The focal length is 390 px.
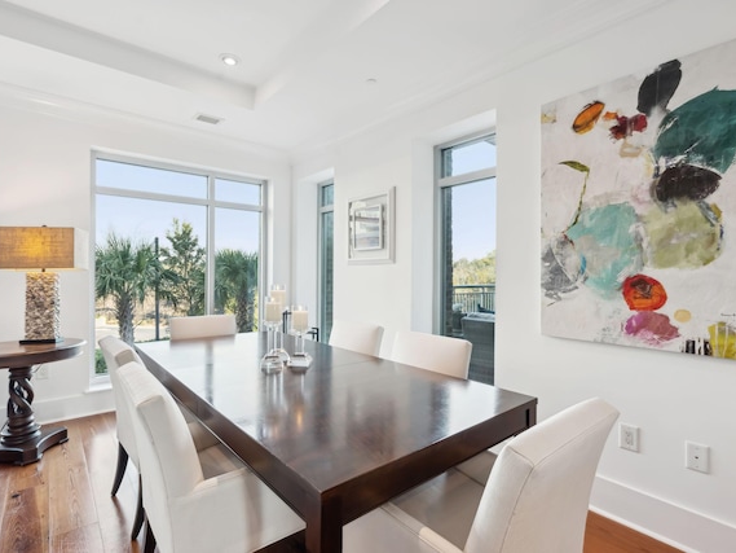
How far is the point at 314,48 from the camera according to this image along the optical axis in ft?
8.35

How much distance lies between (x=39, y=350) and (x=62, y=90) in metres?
1.96

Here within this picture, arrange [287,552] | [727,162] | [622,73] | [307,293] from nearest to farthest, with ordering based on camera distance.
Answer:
1. [287,552]
2. [727,162]
3. [622,73]
4. [307,293]

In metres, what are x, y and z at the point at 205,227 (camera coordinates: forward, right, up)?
(4.23, -1.78, 0.53)

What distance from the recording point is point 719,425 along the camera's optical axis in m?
1.75

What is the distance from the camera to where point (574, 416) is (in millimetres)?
953

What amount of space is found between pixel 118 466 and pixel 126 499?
185 millimetres

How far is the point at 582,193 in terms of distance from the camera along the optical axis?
2142 mm

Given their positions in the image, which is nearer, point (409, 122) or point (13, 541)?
point (13, 541)

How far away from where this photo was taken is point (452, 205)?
3.24 meters

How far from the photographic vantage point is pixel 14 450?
98.5 inches

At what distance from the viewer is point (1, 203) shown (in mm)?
2995

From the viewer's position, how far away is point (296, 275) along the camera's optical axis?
183 inches

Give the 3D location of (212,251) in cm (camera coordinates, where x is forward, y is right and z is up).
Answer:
(425, -171, 27)

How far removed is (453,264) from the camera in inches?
126

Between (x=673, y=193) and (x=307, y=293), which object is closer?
(x=673, y=193)

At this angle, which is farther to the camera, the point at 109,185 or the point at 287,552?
the point at 109,185

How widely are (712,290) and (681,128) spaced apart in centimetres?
74

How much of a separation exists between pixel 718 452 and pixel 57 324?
13.3ft

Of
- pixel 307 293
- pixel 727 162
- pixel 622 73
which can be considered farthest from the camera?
pixel 307 293

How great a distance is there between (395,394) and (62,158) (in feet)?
11.6

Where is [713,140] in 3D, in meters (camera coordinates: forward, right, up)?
(1.73, 1.49, 0.59)

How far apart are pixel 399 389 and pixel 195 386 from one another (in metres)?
0.80
